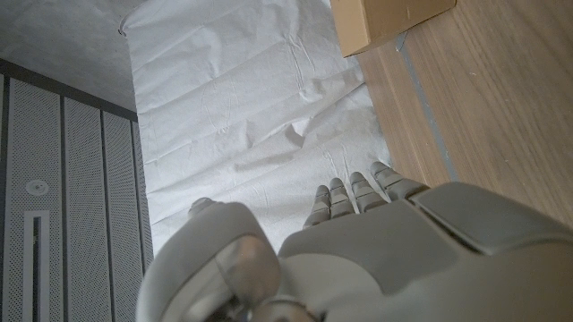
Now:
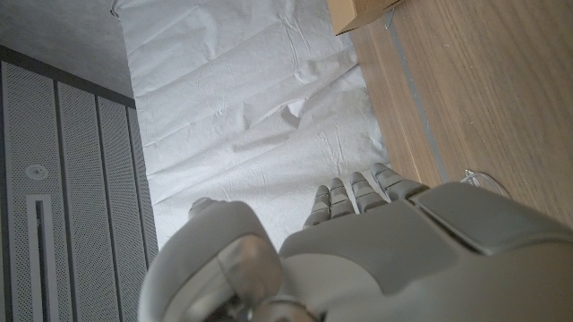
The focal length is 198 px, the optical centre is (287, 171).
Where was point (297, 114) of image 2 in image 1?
[302, 133]
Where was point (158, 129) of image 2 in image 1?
[159, 146]
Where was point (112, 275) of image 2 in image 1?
[108, 295]
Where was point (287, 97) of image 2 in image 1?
[292, 115]
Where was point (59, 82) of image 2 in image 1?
[66, 98]
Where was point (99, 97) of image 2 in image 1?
[105, 112]
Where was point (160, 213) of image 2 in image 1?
[158, 233]
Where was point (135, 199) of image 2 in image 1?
[135, 213]
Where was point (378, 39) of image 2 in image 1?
[387, 61]
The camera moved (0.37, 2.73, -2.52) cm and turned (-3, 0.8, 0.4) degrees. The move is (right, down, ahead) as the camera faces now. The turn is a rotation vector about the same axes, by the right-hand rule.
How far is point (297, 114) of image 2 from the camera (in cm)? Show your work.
In image 1: (302, 133)
Lens distortion: small
Without the rotation = (302, 133) rotated by (3, -0.8, -0.4) degrees = (299, 122)
Shift in y = 122 - 114 = 8 px, too small to triangulate
Estimated depth ~ 64.8 cm
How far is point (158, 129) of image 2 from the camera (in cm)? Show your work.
In image 1: (159, 146)
Lens distortion: small
Without the rotation = (159, 146) rotated by (3, -0.8, -0.4) degrees = (154, 136)
Shift in y = 136 - 129 = 7 px, too small to triangulate
Estimated depth ~ 78.6 cm
